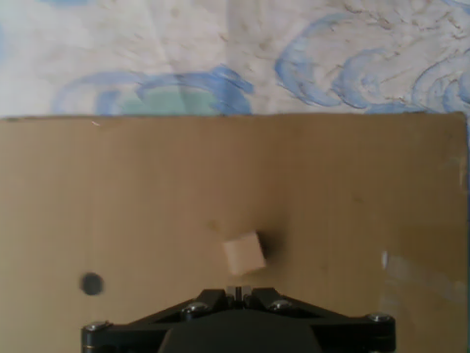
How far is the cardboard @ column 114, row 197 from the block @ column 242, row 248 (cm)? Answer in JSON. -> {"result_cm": 12.4}
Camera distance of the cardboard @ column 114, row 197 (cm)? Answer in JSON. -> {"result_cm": 39.5}
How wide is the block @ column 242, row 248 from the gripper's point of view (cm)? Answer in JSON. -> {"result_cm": 3.0}
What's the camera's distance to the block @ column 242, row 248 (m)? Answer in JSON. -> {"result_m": 0.371}
